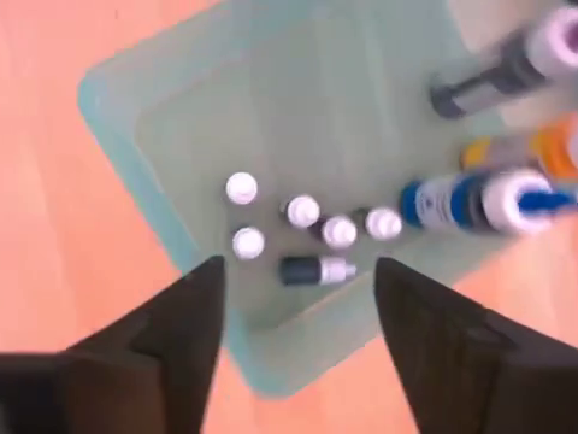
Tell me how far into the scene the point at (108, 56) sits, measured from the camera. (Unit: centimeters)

The range from the camera to the point at (108, 56) is 23.2 centimeters.

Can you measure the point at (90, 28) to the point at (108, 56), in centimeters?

Between the point at (90, 28) and the point at (108, 56), the distance is 1.9 centimeters.

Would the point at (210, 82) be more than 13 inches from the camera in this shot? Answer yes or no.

No

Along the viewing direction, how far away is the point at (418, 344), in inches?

The camera is separated from the point at (418, 344) by 3.2 inches.

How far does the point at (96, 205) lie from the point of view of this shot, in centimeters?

From the lens, the point at (96, 205) is about 23.4 centimeters away.

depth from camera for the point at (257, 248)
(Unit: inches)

The distance between the lens and the point at (257, 248) is 9.3 inches.

